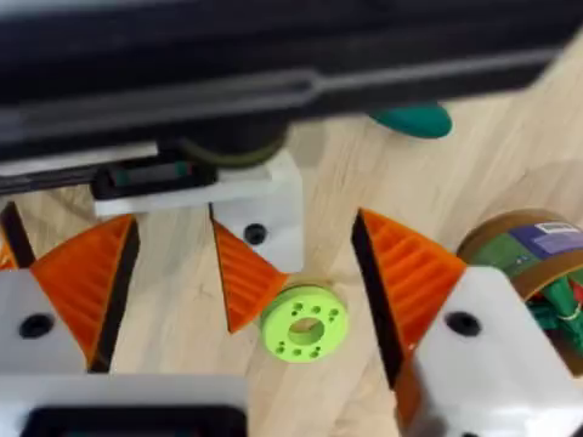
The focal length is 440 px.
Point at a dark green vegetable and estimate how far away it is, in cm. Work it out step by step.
Location: (413, 119)
Edges: (385, 126), (450, 118)
Span in the image = √((450 - 385)² + (126 - 118)²) = 65 px
True span ≈ 5.2 cm
Distance = focal length · true span / span in the image = 440 · 5.2 / 65 = 35.2 cm
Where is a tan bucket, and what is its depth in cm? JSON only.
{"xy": [542, 262], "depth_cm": 36.3}
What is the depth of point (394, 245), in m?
0.155
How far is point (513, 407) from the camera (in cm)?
9.8
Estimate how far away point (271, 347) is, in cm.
45.4
